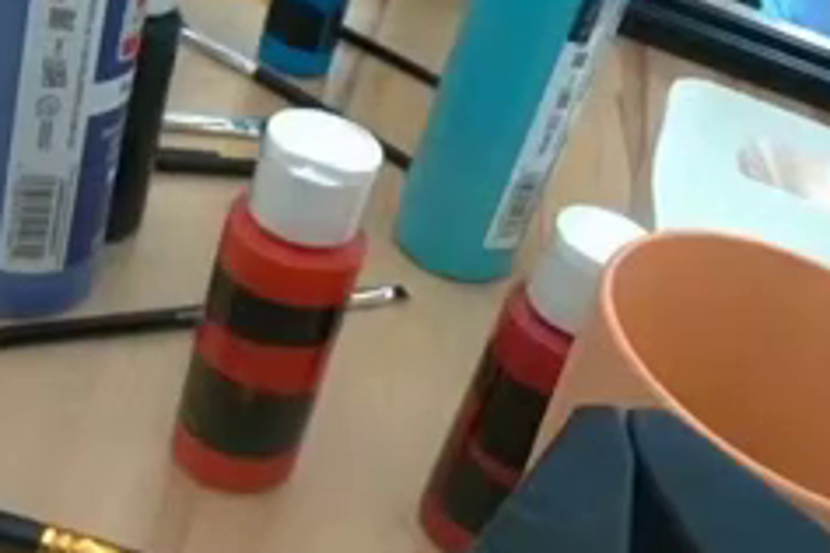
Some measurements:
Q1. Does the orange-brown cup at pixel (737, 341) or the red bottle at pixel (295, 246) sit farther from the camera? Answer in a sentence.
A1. Between the red bottle at pixel (295, 246) and the orange-brown cup at pixel (737, 341), the one that lies farther from the camera is the red bottle.

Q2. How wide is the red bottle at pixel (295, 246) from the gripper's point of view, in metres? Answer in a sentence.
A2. The red bottle at pixel (295, 246) is roughly 0.031 m across.

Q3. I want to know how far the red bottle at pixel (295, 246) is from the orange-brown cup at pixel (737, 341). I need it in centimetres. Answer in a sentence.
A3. The distance from the red bottle at pixel (295, 246) to the orange-brown cup at pixel (737, 341) is 10.4 cm.

